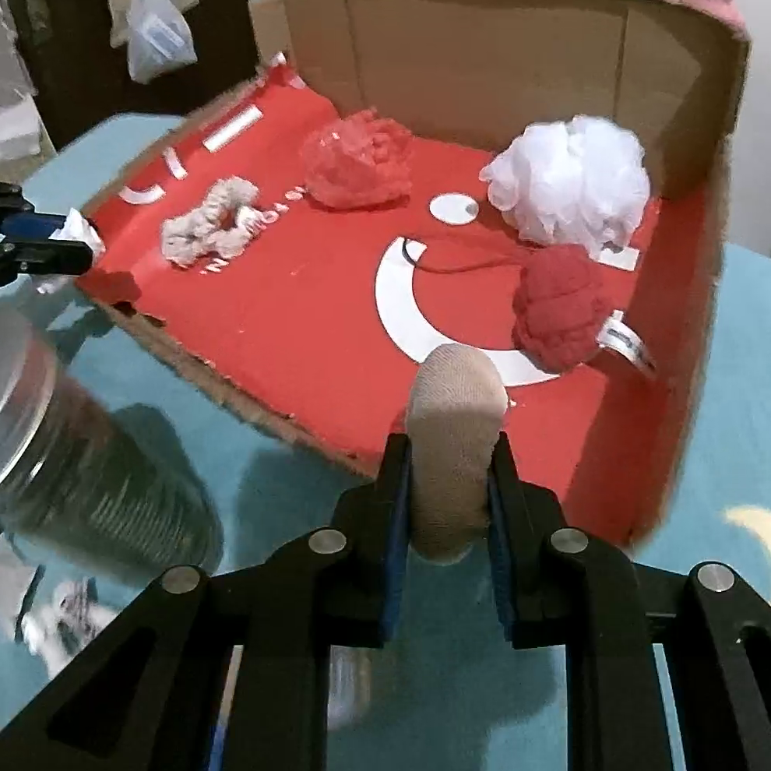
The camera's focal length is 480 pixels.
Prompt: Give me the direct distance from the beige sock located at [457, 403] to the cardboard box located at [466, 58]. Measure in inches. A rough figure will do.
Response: They're about 11 inches apart.

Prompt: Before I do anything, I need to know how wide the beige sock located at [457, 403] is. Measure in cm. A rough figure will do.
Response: It measures about 2 centimeters.

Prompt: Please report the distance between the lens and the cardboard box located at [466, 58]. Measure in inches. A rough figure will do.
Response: Approximately 12 inches.

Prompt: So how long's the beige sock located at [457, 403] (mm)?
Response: I'd put the beige sock located at [457, 403] at 53 millimeters.

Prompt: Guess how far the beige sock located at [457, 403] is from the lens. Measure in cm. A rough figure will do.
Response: It's 11 centimeters away.

